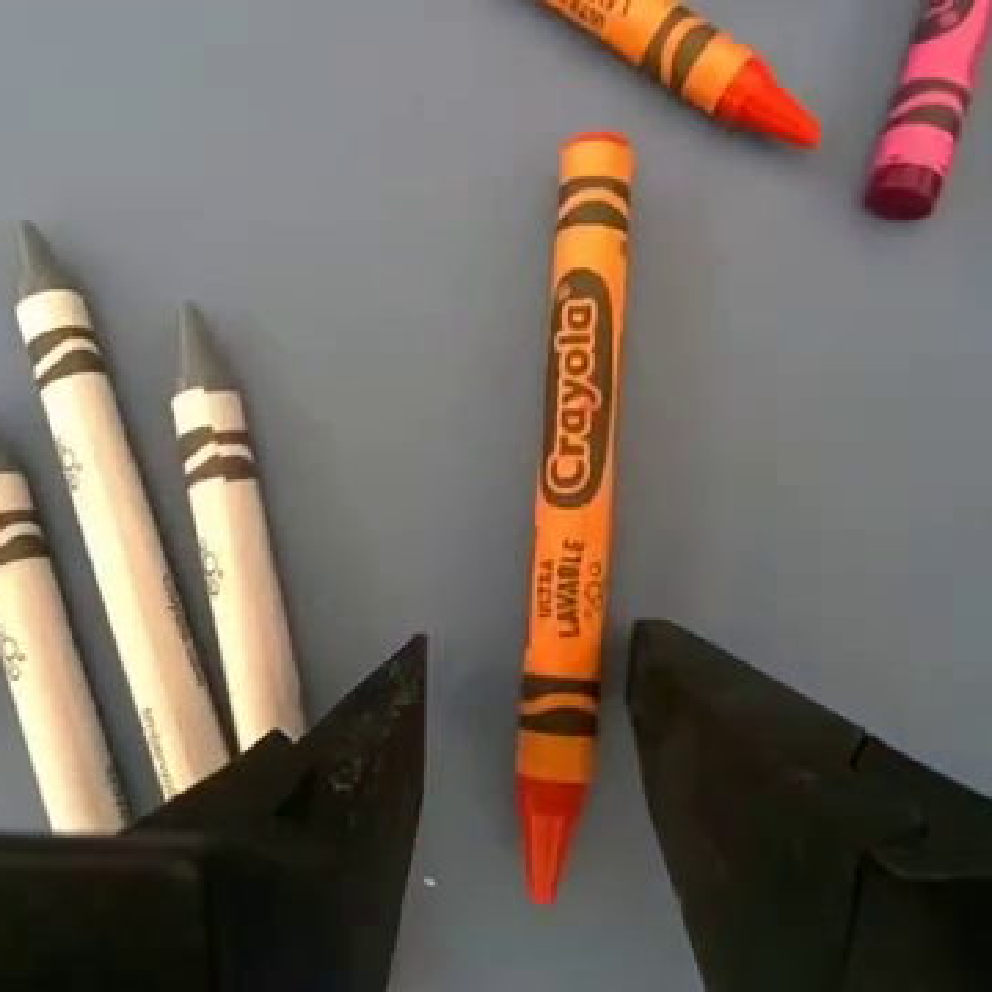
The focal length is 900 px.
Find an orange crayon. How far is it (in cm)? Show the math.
Location: (585, 326)
Endpoints: (544, 902), (601, 133)
Size in pixels = √((601 - 544)² + (902 - 133)²) = 771 px
Actual size ≈ 9.2 cm
Depth = focal length × actual size / size in pixels = 900 × 9.2 / 771 = 10.7 cm
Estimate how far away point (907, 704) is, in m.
0.105
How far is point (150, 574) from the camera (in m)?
0.107
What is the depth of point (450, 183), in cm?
11.7
